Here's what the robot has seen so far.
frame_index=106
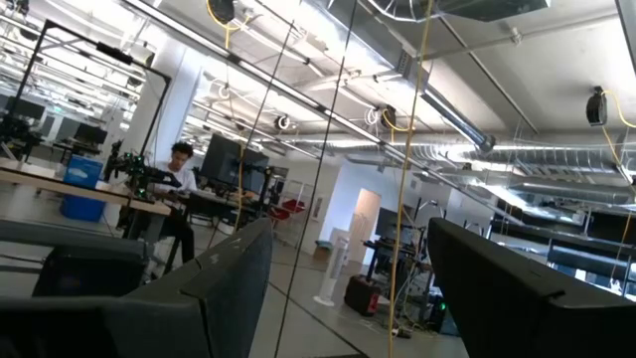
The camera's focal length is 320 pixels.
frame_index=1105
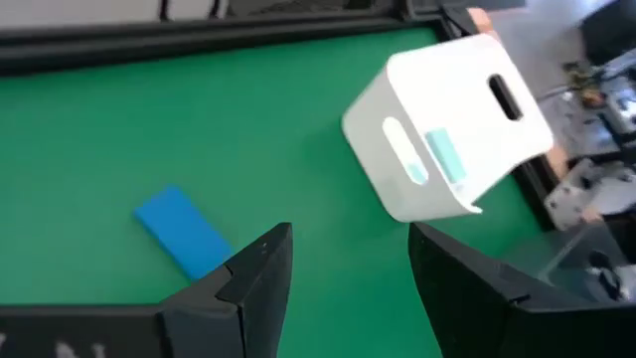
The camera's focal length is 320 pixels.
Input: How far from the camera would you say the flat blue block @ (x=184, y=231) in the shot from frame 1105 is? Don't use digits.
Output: Twenty centimetres.
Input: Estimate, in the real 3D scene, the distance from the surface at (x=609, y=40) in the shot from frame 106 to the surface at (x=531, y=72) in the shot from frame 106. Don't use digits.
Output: Sixty-one centimetres.
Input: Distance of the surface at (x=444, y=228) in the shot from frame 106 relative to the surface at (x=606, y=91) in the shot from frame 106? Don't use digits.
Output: Three hundred ninety centimetres.
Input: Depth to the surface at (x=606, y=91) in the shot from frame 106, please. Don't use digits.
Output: Two hundred ninety-one centimetres.
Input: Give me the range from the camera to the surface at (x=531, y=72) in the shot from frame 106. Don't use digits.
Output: Two hundred ninety-eight centimetres.
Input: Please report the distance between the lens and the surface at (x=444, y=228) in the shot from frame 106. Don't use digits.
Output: Ten centimetres.
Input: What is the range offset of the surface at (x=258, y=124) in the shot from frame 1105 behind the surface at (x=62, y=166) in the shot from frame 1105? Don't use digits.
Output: Seven centimetres.
